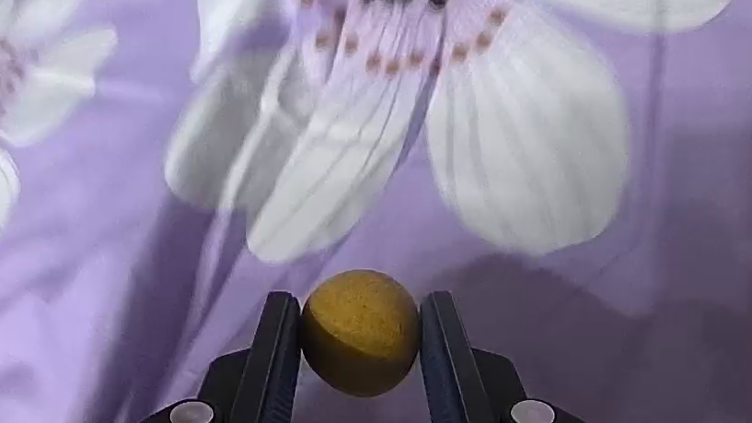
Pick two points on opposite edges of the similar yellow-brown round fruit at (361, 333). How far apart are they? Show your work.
True size ≈ 2.6 cm
Opposite edges: (361, 270), (361, 397)
Apparent size = 397 - 270 = 127 px
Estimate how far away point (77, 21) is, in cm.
30.8
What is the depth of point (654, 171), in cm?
16.2
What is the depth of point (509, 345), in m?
0.156
